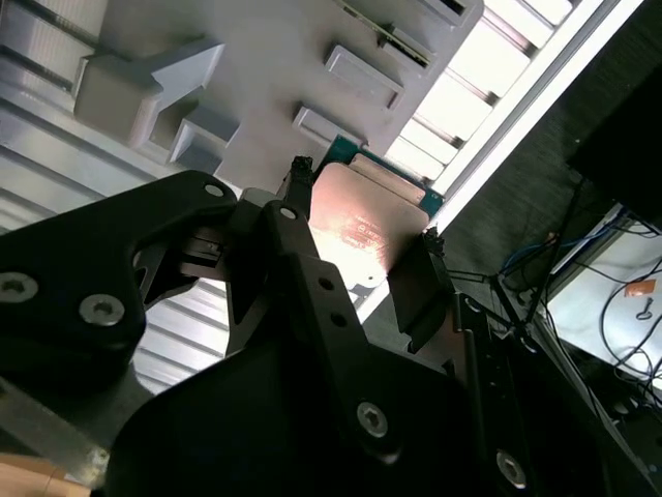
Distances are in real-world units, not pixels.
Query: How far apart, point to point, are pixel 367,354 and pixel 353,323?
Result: 0.7 cm
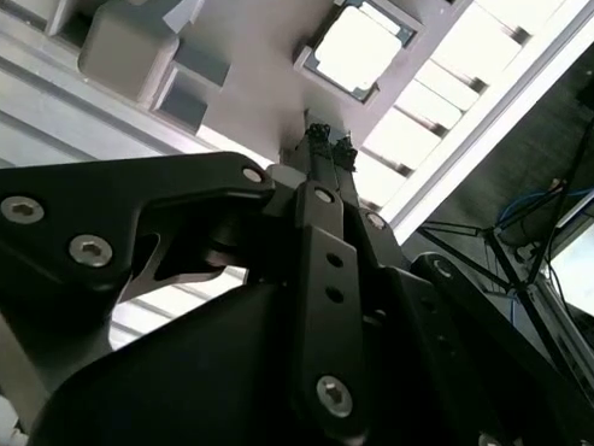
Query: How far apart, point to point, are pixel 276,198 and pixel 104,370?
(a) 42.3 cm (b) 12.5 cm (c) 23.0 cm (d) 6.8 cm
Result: (d)
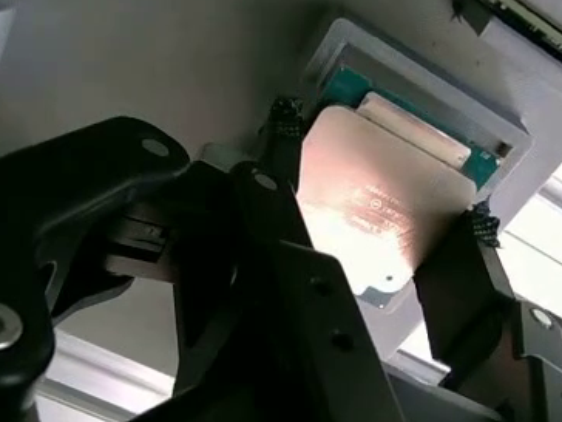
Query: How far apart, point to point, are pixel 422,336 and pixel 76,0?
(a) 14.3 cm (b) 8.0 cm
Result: (a)
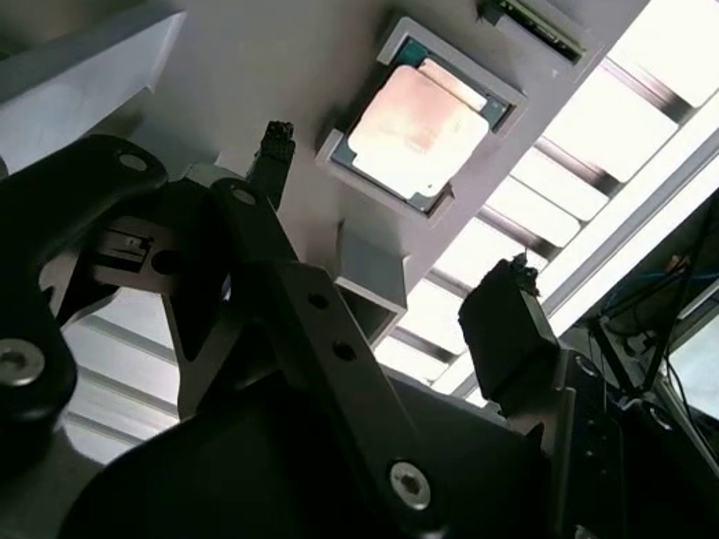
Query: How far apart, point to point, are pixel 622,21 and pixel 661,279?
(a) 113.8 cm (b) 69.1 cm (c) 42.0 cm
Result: (a)
